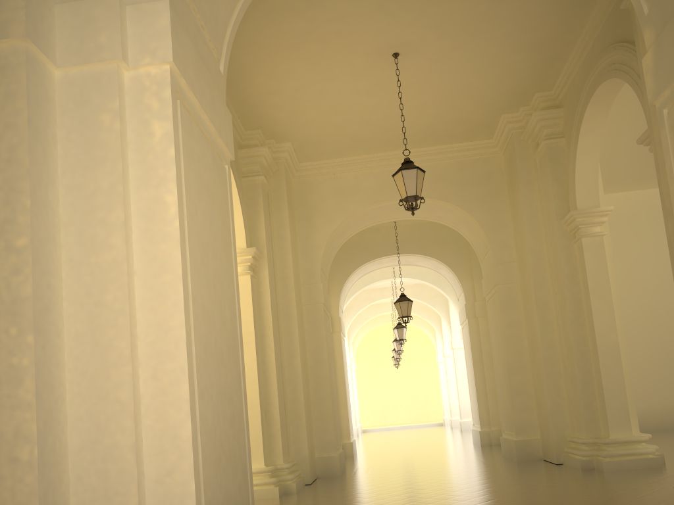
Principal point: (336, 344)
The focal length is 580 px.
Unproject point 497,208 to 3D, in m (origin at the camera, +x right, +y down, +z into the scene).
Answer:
(3.34, -2.83, 11.97)

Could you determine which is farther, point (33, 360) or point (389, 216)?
point (389, 216)

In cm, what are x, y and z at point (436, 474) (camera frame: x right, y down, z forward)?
(182, 238, 1053)

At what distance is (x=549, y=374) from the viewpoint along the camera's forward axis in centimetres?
1053

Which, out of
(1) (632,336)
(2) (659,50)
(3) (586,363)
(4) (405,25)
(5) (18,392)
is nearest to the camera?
(5) (18,392)

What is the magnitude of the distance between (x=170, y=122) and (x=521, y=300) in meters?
9.42

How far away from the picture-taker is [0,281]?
317 centimetres

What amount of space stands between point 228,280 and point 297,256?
25.0ft

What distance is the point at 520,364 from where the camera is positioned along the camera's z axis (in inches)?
456

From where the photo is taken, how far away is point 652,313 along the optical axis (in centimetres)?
1581

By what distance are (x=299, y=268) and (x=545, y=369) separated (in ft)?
17.5

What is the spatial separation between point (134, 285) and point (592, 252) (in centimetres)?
828

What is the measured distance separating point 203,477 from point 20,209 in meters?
1.86

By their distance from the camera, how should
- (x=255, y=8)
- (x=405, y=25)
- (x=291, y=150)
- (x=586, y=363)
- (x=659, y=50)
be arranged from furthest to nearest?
1. (x=291, y=150)
2. (x=586, y=363)
3. (x=405, y=25)
4. (x=255, y=8)
5. (x=659, y=50)

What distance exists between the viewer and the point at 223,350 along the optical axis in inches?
167

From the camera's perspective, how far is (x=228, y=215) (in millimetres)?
4807

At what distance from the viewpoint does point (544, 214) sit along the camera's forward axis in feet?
34.9

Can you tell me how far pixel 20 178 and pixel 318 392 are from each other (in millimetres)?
8973

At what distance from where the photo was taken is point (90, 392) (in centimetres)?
337

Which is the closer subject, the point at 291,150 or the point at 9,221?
the point at 9,221

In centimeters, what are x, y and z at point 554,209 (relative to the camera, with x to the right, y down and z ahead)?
(382, -237, 1011)

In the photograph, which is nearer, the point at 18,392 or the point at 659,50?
the point at 18,392

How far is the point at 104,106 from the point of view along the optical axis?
3562 millimetres
